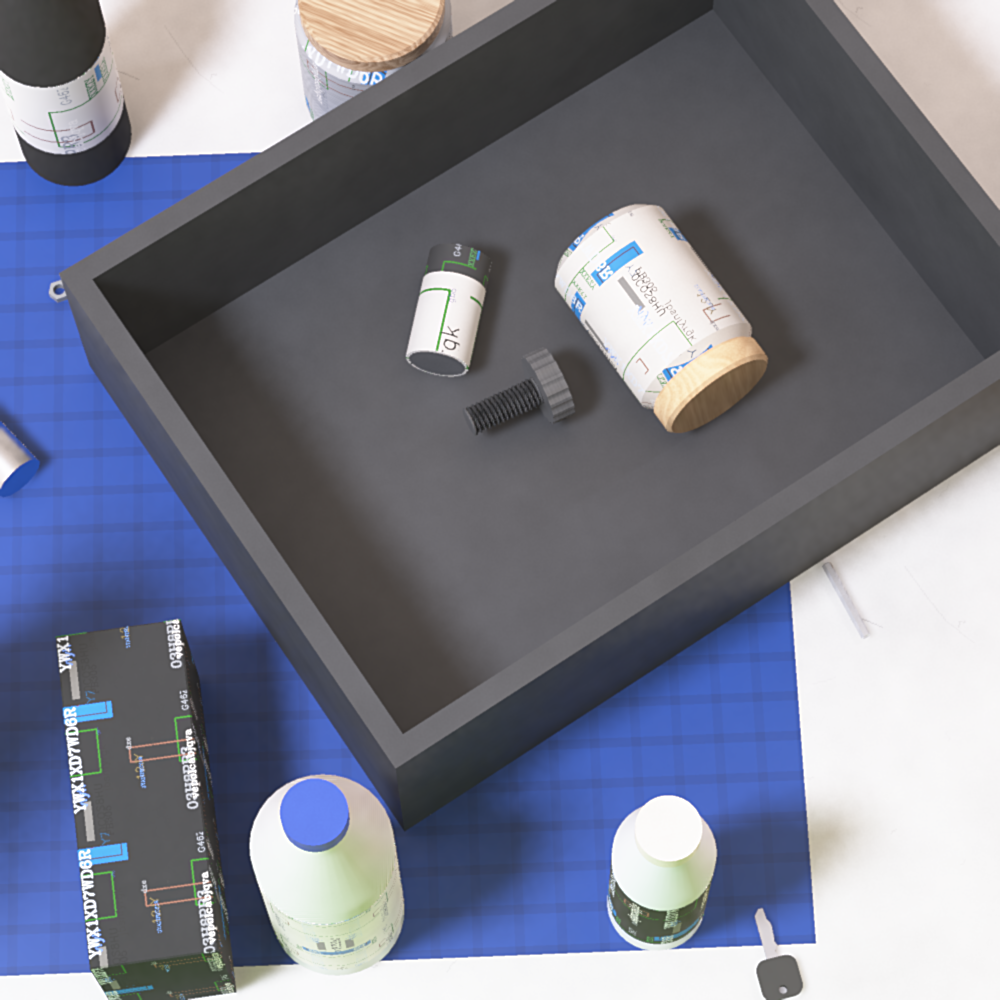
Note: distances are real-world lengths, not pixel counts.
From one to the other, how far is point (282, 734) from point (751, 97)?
42.8cm

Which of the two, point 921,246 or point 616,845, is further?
point 921,246

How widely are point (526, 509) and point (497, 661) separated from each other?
0.083 m

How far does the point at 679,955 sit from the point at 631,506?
233mm

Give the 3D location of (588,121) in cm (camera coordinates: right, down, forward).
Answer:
(4.7, -20.2, 175.1)

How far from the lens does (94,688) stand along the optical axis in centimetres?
154.6

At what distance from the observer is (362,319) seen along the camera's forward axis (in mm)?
1713

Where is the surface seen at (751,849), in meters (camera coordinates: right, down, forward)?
(0.124, 0.173, 1.619)

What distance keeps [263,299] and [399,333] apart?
0.074m

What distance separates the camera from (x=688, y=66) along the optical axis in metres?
1.762

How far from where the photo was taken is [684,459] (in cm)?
168.5

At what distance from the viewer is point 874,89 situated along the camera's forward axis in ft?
5.339

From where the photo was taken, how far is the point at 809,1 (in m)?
1.643

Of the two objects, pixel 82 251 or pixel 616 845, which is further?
pixel 82 251

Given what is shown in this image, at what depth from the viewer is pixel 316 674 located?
158.0cm

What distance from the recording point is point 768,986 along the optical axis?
159.2 centimetres

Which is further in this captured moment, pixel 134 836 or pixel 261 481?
pixel 261 481
